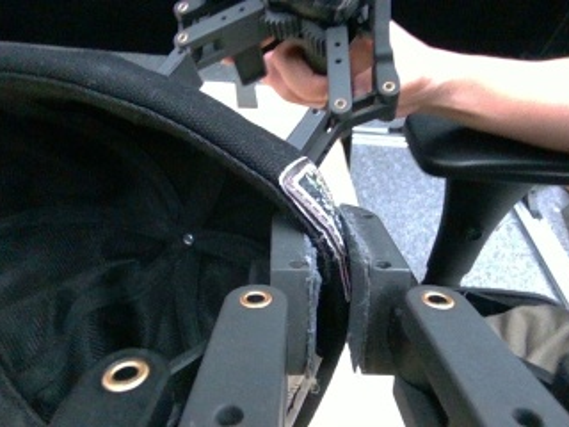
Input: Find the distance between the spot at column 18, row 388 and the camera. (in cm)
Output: approx. 17.3 cm
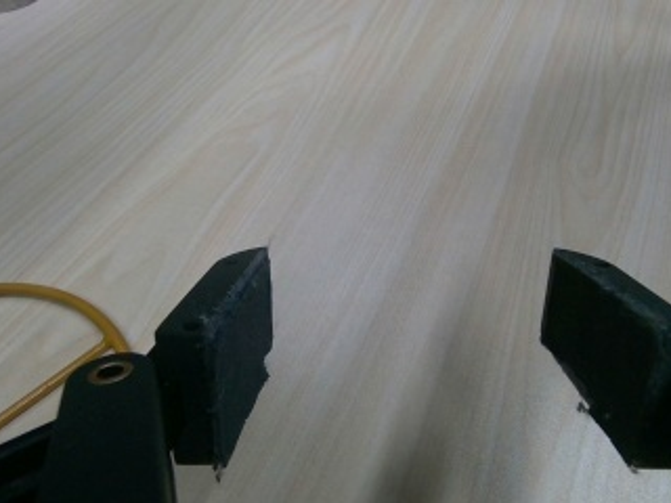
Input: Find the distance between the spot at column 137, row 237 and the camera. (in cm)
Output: approx. 21.3 cm
